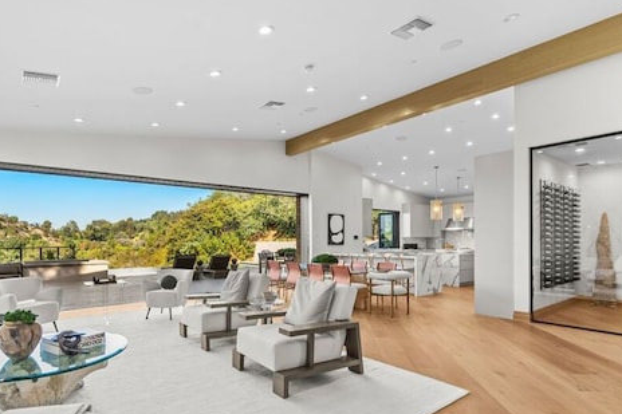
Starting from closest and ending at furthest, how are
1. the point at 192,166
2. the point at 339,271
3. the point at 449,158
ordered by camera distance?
the point at 339,271
the point at 192,166
the point at 449,158

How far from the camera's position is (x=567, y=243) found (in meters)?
5.70

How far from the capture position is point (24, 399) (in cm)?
239

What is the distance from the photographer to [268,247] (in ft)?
48.0

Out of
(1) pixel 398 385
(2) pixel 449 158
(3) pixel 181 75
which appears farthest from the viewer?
(2) pixel 449 158

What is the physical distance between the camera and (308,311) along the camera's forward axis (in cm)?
342

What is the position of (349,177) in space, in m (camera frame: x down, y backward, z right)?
(-0.83, -11.50, 1.09)

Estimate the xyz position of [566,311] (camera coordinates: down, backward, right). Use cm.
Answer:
(149, -556, 356)

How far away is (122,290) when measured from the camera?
856 cm

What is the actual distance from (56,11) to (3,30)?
643 millimetres

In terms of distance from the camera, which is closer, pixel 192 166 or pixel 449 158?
pixel 192 166

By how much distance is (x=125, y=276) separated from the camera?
10215 millimetres

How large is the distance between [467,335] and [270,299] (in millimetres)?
2575

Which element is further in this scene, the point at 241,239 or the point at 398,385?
the point at 241,239

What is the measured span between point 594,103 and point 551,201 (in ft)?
4.45

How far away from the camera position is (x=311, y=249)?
10261mm

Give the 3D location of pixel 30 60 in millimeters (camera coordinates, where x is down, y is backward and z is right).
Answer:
(-1580, -4115, -3065)

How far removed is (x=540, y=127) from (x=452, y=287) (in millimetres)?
5568

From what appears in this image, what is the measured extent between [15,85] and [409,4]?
466cm

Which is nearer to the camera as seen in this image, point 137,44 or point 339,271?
point 137,44

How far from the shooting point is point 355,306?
664 cm

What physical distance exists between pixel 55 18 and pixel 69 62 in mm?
924

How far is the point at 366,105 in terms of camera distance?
24.7ft
